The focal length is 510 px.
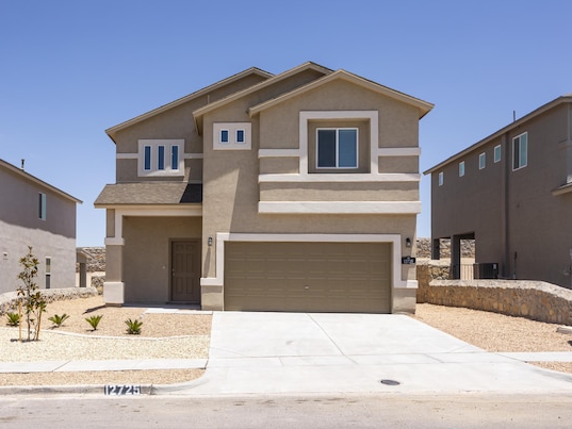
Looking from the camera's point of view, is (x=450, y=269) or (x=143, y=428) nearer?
(x=143, y=428)

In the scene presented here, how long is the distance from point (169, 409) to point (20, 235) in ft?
57.5

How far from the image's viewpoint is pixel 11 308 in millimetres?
15375

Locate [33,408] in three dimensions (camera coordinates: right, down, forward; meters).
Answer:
(-3.80, 2.92, 7.57)

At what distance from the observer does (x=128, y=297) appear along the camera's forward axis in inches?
753

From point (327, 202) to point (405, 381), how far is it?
8.20m

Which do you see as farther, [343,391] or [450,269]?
[450,269]

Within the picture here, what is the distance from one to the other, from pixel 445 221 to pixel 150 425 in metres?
27.3

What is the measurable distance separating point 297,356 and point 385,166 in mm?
7783

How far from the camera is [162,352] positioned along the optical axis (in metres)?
11.1

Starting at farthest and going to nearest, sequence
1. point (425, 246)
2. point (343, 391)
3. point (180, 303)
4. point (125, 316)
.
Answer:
point (425, 246) → point (180, 303) → point (125, 316) → point (343, 391)

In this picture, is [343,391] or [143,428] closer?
[143,428]

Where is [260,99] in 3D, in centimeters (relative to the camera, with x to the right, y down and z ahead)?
(-88, -396, 1757)

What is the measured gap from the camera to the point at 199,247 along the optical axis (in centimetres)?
1932

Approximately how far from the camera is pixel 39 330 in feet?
43.2

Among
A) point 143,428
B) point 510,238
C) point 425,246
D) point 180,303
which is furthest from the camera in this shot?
point 425,246

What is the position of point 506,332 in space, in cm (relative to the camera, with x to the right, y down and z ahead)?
(595, 319, 1403)

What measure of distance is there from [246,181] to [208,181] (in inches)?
50.5

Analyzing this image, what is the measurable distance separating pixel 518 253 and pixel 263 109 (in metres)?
13.6

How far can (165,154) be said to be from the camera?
2010 cm

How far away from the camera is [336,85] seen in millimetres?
16942

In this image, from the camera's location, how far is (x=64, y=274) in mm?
27150

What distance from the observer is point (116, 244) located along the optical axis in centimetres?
1762
